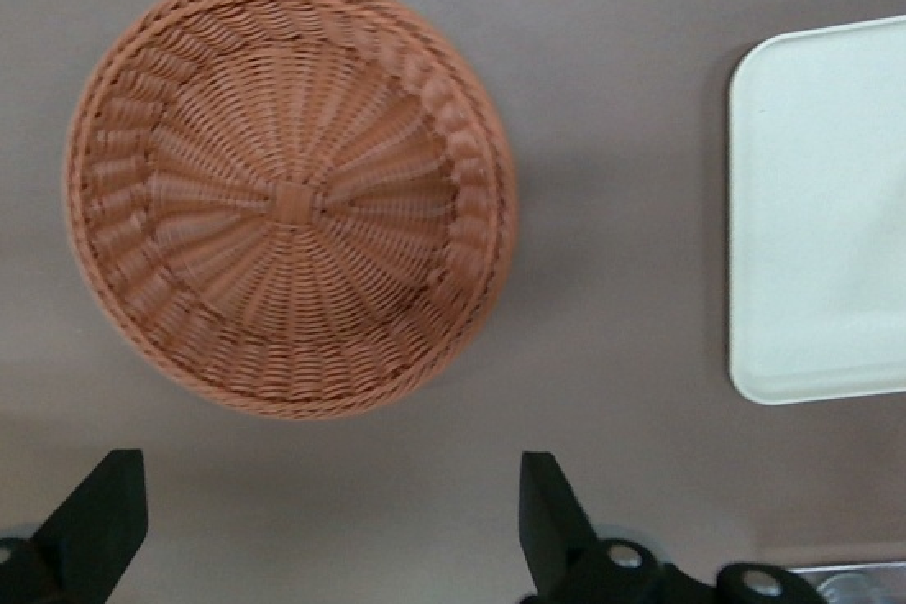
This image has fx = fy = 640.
### Report the horizontal and vertical correction that brings the gripper in line with the tray at x=824, y=215.
Options: 32 cm right and 3 cm up | 32 cm left and 3 cm up | 32 cm right and 3 cm down | 32 cm left and 3 cm down
32 cm right and 3 cm up

### Check whether the end effector's approach axis comes within 4.9 cm of the basket at x=291, y=189.
Options: No | Yes
No

